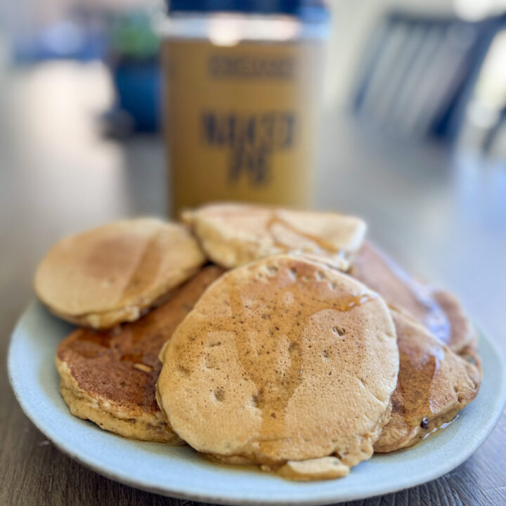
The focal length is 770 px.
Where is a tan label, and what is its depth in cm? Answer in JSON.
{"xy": [241, 121], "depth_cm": 56.4}
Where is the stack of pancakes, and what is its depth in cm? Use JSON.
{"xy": [256, 337], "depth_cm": 33.1}
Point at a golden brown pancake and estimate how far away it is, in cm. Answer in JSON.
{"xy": [283, 369], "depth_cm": 32.1}
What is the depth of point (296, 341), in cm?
33.0
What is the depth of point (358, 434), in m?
0.306
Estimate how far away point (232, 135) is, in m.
0.568
